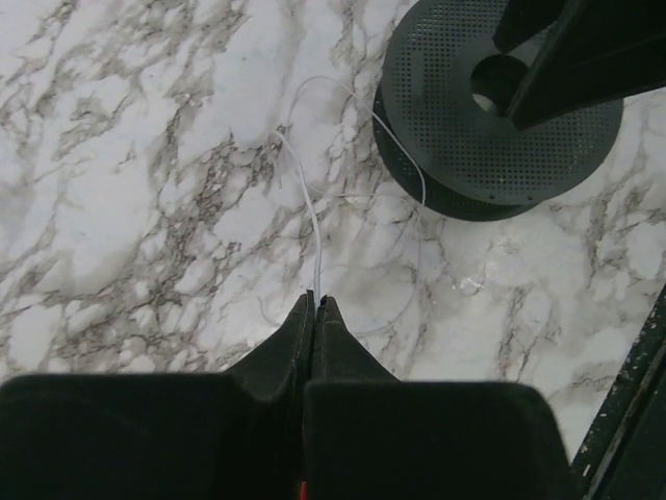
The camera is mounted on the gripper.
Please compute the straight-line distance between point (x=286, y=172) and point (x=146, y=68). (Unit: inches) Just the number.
6.7
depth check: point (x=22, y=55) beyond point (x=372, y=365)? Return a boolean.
true
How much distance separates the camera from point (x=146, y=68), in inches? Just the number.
15.3
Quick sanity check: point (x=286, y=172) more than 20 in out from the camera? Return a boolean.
false
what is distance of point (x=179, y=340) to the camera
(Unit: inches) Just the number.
13.9
